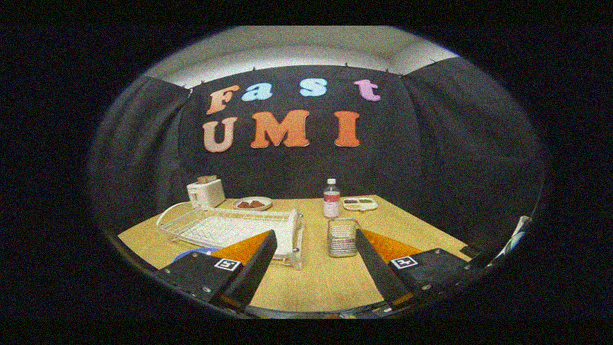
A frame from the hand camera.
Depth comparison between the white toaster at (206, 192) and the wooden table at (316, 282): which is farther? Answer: the white toaster
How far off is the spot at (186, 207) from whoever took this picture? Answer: 64.3 cm
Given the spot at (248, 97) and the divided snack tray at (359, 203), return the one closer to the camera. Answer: the divided snack tray at (359, 203)
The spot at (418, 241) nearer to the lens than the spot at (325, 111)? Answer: yes
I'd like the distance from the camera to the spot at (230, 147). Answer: 84.3 cm
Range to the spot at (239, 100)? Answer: 80.6 cm
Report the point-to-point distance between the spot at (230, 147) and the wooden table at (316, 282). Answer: 89.5 cm
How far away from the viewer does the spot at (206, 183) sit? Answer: 66.8 cm
